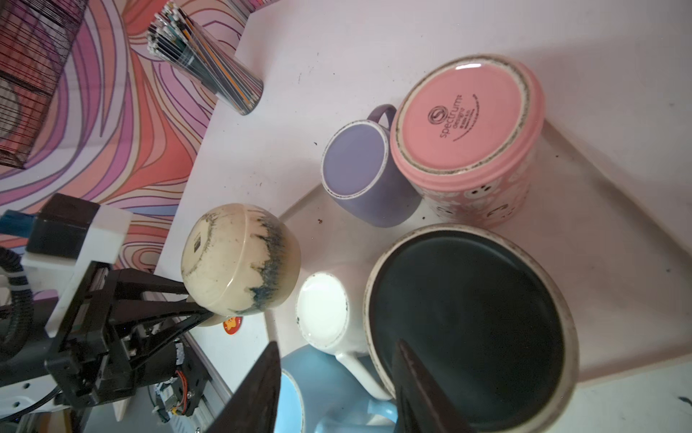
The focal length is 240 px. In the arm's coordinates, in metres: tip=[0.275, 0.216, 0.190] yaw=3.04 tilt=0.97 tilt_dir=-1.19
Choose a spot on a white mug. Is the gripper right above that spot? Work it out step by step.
White mug: at (330, 295)
Going straight down, the gripper lands at: (390, 338)
Gap right in the image ≈ -0.049 m
Gap up in the image ≈ 0.025 m
Image right, in the arm's axes = (cos(yaw), sin(yaw)) = (cos(3.04), sin(3.04)) = (-0.995, 0.101)
Image up, in the arm's axes = (-sin(yaw), cos(yaw)) = (-0.101, -0.995)
Move = gap right × image right + gap up × image up = -0.049 × (-0.995, 0.101) + 0.025 × (-0.101, -0.995) = (0.046, -0.030) m
Target = tip + move = (0.275, 0.216) + (0.046, -0.030) = (0.321, 0.186) m
Distance to move = √(0.046² + (-0.030)²) = 0.055 m
Lined up (within 0.02 m)? 0.055 ≥ 0.02, so no
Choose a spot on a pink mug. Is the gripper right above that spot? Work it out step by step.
Pink mug: at (472, 112)
Going straight down, the gripper lands at: (390, 338)
Gap right in the image ≈ 0.066 m
Gap up in the image ≈ 0.120 m
Image right, in the arm's axes = (cos(yaw), sin(yaw)) = (cos(3.04), sin(3.04)) = (-0.995, 0.101)
Image up, in the arm's axes = (-sin(yaw), cos(yaw)) = (-0.101, -0.995)
Move = gap right × image right + gap up × image up = 0.066 × (-0.995, 0.101) + 0.120 × (-0.101, -0.995) = (-0.078, -0.113) m
Target = tip + move = (0.275, 0.216) + (-0.078, -0.113) = (0.197, 0.103) m
Distance to move = √((-0.078)² + (-0.113)²) = 0.137 m
Lined up (within 0.02 m)? 0.137 ≥ 0.02, so no
